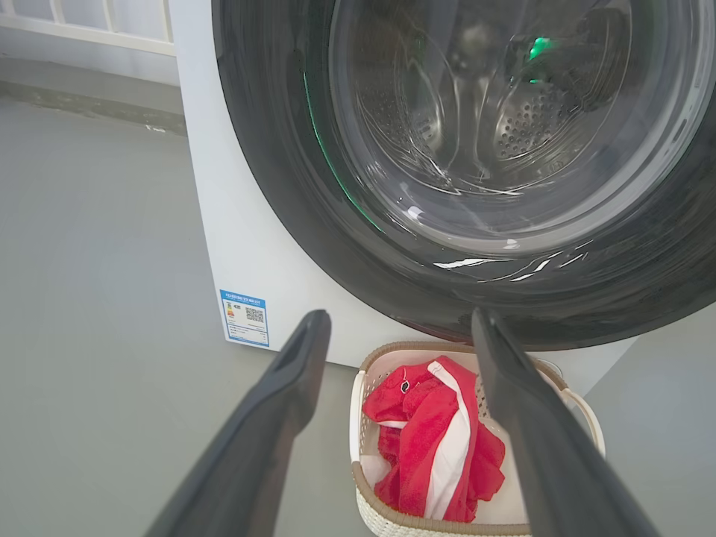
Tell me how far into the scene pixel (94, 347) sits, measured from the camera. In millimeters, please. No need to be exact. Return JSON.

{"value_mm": 641}

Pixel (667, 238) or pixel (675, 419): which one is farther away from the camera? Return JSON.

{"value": "pixel (675, 419)"}

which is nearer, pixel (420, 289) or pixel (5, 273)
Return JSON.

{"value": "pixel (420, 289)"}

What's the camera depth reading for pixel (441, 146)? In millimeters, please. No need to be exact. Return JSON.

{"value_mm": 417}

